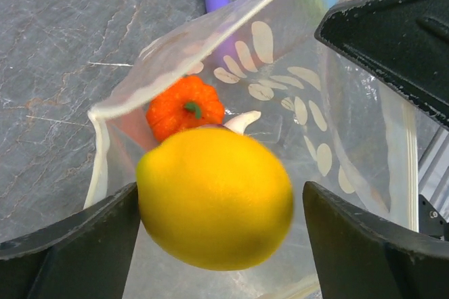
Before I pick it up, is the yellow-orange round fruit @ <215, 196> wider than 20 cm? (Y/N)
N.

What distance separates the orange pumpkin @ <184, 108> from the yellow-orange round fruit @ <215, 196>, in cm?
Approx. 18.8 cm.

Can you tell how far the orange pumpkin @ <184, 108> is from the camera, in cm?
Approx. 29.7 cm.

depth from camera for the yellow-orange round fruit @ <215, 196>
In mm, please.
Approx. 123 mm.

